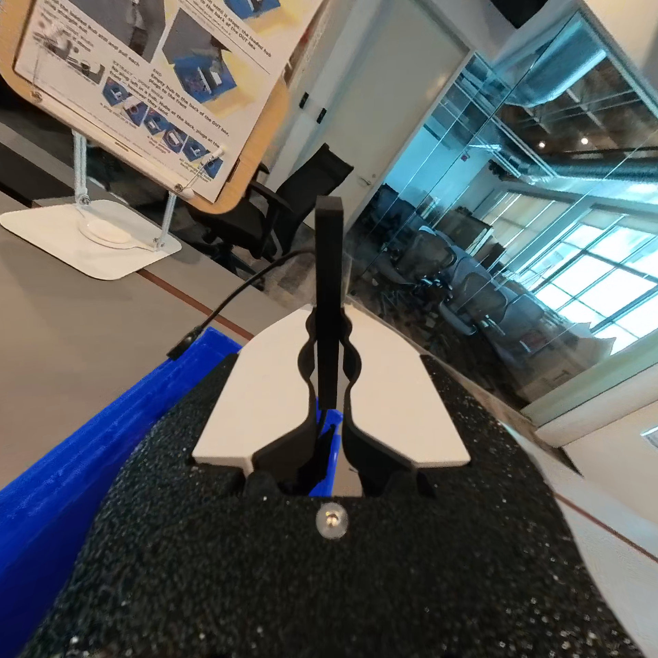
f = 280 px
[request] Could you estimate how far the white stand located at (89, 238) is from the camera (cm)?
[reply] 46.2 centimetres
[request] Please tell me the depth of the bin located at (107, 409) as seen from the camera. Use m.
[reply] 0.221 metres
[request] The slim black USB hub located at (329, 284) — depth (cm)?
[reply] 11.3 centimetres
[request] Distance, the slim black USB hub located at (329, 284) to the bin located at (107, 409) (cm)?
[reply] 22.3 centimetres
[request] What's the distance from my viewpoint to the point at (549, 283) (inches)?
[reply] 189.4 inches
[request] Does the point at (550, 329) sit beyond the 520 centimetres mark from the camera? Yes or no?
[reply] no
